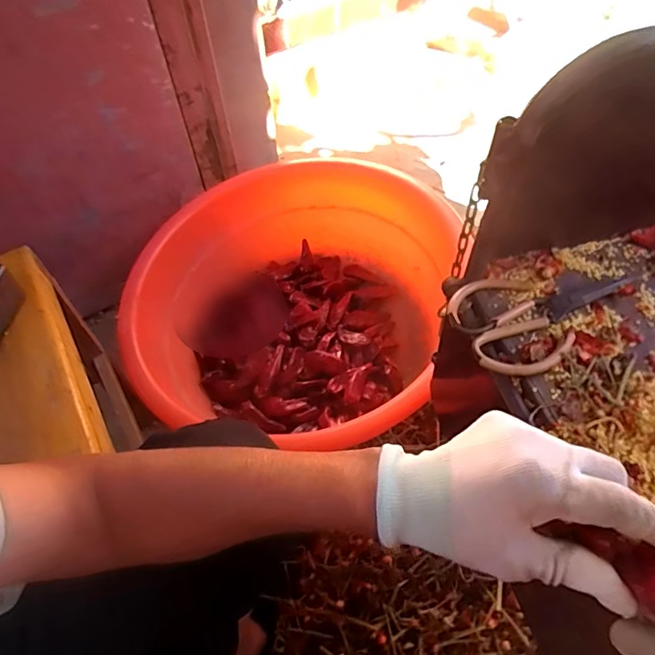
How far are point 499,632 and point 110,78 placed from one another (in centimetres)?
96.6

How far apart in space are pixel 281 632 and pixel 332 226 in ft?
2.336

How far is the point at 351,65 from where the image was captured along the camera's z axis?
136.6 cm

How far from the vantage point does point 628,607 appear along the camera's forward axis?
22.8 cm

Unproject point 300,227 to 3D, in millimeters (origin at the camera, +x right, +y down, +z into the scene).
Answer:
(-56, -209, 991)

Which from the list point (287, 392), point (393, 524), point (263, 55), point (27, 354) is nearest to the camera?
point (393, 524)

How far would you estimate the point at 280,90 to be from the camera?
1303mm

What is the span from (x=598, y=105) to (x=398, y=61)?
128.2 centimetres

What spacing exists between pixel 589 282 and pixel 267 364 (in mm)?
545

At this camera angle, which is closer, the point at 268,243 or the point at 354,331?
the point at 354,331

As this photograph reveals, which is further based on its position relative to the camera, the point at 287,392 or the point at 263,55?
the point at 263,55

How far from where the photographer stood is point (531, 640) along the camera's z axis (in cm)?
61.6

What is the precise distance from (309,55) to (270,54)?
0.394ft

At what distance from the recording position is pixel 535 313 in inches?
17.92

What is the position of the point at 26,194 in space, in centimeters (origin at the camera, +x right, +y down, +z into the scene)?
(-50.7, -22.3, 80.2)

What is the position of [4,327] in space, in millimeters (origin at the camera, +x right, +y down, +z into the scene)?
(-344, 0, 508)

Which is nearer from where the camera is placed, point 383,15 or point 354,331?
point 354,331

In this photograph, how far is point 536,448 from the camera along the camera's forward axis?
0.801ft

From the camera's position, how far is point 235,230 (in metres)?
0.960

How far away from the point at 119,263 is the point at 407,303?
58.8 cm

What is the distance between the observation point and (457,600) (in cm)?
63.1

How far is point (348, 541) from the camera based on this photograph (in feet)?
2.270

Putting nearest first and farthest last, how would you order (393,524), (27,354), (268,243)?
(393,524) → (27,354) → (268,243)
